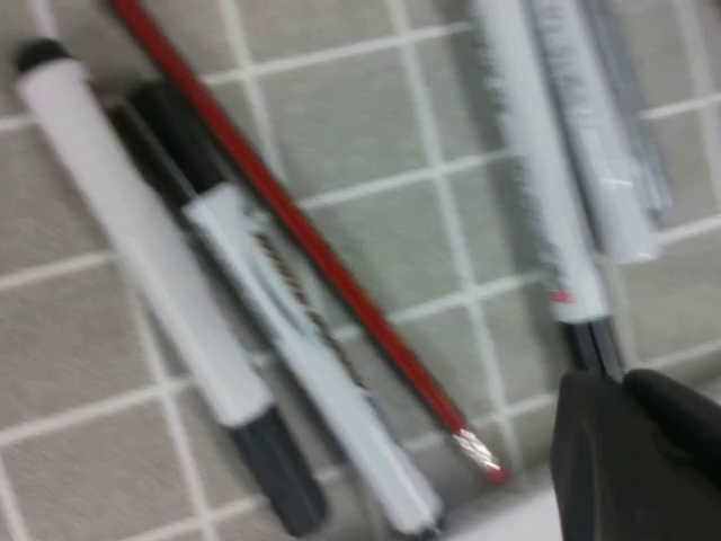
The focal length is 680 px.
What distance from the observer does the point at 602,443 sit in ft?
0.287

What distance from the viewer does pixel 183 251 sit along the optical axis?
0.589ft

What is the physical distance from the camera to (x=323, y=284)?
19.9 centimetres

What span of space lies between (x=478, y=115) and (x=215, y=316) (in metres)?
0.099

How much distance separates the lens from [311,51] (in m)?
0.196

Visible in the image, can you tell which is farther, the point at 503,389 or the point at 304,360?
the point at 503,389

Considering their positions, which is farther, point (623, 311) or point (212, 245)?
point (623, 311)

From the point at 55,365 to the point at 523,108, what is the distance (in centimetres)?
15.0

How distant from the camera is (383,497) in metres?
0.193

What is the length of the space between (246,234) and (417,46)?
0.077 meters

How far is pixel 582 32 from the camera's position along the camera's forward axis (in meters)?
0.204

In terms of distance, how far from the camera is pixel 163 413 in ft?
0.633

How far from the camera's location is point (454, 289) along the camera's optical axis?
20.9cm

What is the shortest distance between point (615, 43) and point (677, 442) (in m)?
0.158

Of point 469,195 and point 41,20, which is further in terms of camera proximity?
point 469,195

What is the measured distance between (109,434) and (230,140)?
0.088 m

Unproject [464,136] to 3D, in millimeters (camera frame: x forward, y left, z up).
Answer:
(208, -34, 43)

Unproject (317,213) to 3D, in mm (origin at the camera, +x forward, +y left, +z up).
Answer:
(199, 11, 19)

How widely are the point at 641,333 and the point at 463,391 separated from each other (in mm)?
63

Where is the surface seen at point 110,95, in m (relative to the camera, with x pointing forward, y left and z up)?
(0.185, 0.065, 0.050)

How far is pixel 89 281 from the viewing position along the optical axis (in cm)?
18.7
